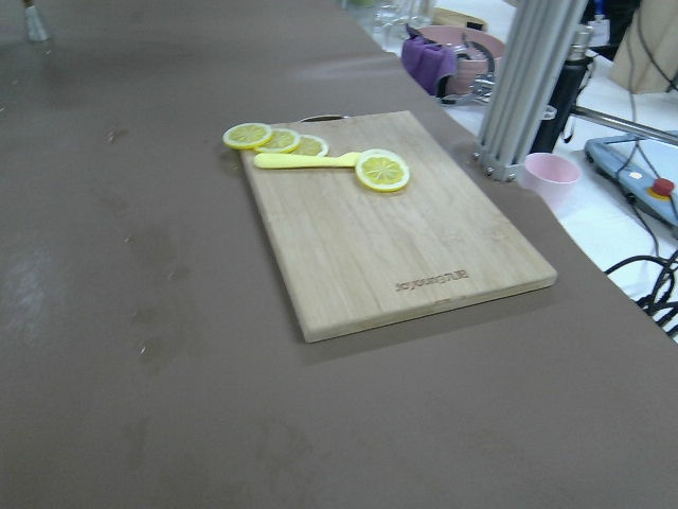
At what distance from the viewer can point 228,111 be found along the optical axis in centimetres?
67.1

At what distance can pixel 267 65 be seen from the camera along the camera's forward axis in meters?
0.80

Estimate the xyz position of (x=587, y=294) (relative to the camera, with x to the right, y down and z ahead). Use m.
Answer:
(0.228, 0.038, 0.452)

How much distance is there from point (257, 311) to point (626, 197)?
2.060 feet

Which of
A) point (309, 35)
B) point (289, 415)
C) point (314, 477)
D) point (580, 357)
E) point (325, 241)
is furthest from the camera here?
point (309, 35)

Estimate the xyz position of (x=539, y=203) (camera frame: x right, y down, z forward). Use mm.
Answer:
(222, -56, 546)

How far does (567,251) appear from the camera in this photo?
491 mm

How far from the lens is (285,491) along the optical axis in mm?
305

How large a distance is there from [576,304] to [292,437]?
0.918 feet

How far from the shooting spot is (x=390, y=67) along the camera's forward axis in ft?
2.69

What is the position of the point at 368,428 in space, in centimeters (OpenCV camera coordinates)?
(1.9, 12.2, 34.0)

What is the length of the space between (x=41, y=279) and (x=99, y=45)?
1.833 feet

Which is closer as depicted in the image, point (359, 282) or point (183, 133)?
point (359, 282)

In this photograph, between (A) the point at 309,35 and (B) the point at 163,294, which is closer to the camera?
(B) the point at 163,294

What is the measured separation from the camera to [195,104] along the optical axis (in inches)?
26.78

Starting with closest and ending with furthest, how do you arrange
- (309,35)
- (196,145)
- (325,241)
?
(325,241)
(196,145)
(309,35)

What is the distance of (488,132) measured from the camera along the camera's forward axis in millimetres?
581

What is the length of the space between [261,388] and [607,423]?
254 mm

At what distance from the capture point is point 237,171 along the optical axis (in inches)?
22.30

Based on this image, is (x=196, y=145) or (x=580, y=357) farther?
(x=196, y=145)

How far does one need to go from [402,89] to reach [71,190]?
49.2cm

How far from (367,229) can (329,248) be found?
0.05 metres

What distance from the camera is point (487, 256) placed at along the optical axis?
0.46 meters
